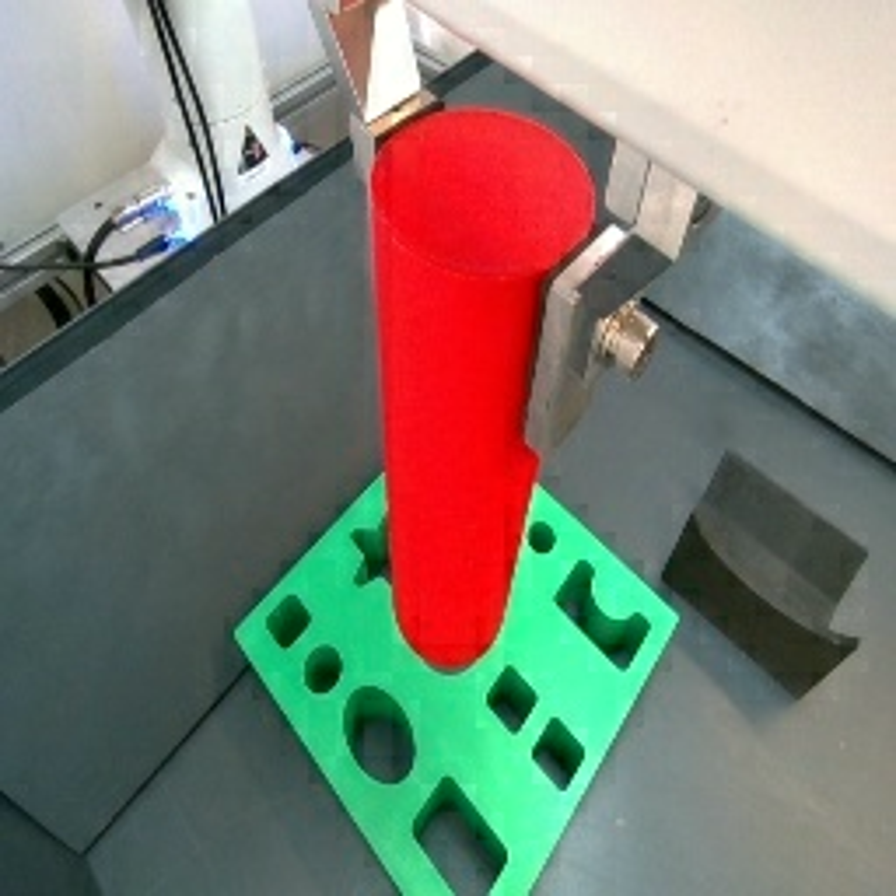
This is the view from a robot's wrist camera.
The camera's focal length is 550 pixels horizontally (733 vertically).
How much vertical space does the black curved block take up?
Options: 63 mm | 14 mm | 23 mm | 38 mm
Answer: 63 mm
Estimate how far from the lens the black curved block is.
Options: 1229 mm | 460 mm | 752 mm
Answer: 460 mm
